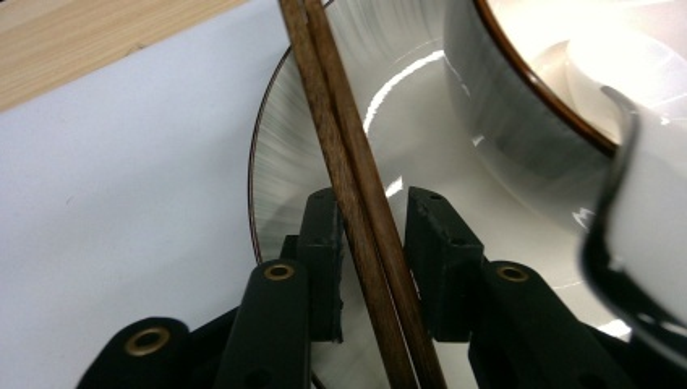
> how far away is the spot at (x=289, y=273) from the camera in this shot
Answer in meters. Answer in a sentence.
The distance between the lens and the spot at (x=289, y=273) is 0.067 m.
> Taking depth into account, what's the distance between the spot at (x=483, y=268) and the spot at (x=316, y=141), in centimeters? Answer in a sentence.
The distance from the spot at (x=483, y=268) to the spot at (x=316, y=141) is 7.2 cm.
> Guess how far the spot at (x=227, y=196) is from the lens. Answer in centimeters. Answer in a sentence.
The spot at (x=227, y=196) appears at a camera distance of 13.3 cm.
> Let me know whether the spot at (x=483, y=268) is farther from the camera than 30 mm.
yes
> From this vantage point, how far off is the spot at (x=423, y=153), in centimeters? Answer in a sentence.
Looking through the camera, the spot at (x=423, y=153) is about 12.8 cm away.
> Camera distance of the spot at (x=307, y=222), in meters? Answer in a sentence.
The camera is separated from the spot at (x=307, y=222) by 0.080 m.
